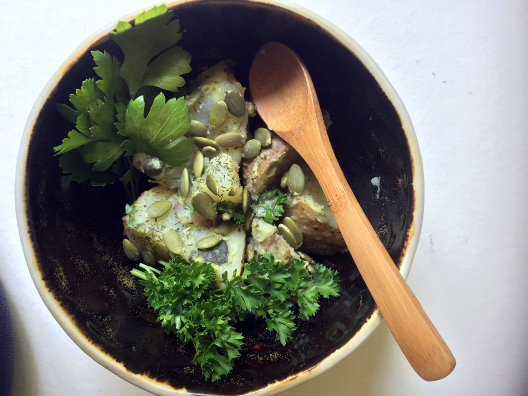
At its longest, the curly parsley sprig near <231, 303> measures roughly 2.7 inches.
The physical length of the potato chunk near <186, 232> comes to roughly 1.9 inches.
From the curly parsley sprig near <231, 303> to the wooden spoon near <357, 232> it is 2.1 inches.
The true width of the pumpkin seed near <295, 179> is 0.3 inches.
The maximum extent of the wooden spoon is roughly 5.3 inches.
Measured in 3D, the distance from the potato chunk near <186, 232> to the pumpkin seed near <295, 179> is 1.9 inches.
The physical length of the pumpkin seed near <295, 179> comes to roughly 0.5 inches.
